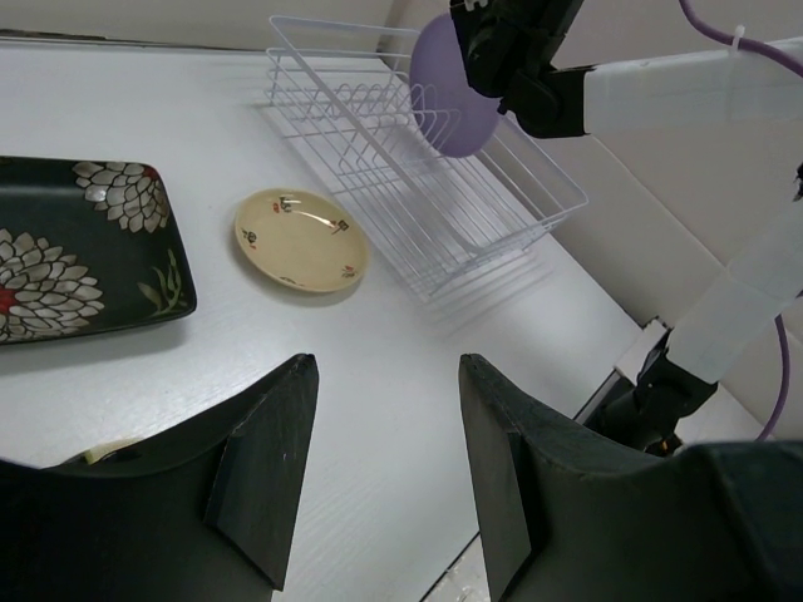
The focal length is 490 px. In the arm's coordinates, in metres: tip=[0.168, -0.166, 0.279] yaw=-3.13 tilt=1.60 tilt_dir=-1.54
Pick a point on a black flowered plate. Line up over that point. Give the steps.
Black flowered plate: at (93, 260)
Spot straight below the gripper: (223, 566)
Gap right in the image ~ -0.164 m
Gap up in the image ~ 0.220 m
Image right, in the arm's axes = (cos(yaw), sin(yaw)) = (cos(-3.13), sin(-3.13)) = (-1.000, -0.012)
Image up, in the arm's axes = (-sin(yaw), cos(yaw)) = (0.012, -1.000)
Move = gap right * image right + gap up * image up = -0.164 * (-1.000, -0.012) + 0.220 * (0.012, -1.000) = (0.167, -0.218) m
New position = tip + move = (0.168, -0.166) + (0.167, -0.218) = (0.335, -0.384) m
Distance to move = sqrt(0.167**2 + (-0.218)**2) = 0.275 m
Lined up before moving (within 0.02 m)? 0.275 >= 0.02, so no
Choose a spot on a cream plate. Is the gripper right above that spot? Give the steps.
Cream plate: at (303, 241)
Spot straight below the gripper: (223, 566)
Gap right in the image ~ 0.009 m
Gap up in the image ~ 0.335 m
Image right, in the arm's axes = (cos(yaw), sin(yaw)) = (cos(-3.13), sin(-3.13)) = (-1.000, -0.012)
Image up, in the arm's axes = (-sin(yaw), cos(yaw)) = (0.012, -1.000)
Move = gap right * image right + gap up * image up = 0.009 * (-1.000, -0.012) + 0.335 * (0.012, -1.000) = (-0.005, -0.335) m
New position = tip + move = (0.168, -0.166) + (-0.005, -0.335) = (0.163, -0.501) m
Distance to move = sqrt((-0.005)**2 + (-0.335)**2) = 0.335 m
Lined up (within 0.02 m)? 0.335 >= 0.02, so no
